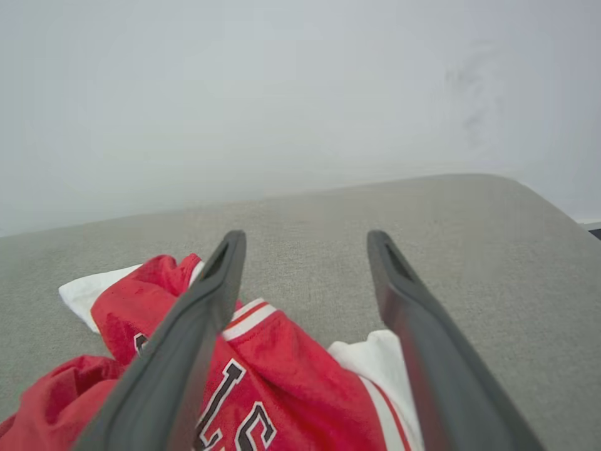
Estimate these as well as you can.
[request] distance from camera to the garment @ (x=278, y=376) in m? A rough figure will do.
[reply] 0.19 m
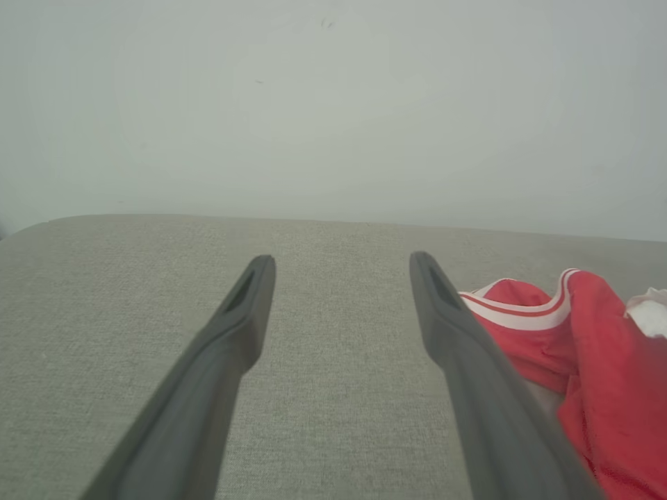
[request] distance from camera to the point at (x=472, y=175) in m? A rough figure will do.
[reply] 0.63 m
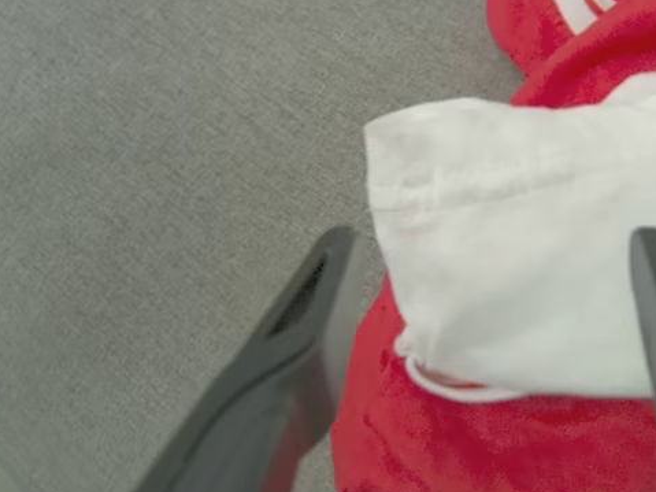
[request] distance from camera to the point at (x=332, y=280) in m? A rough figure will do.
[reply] 0.10 m
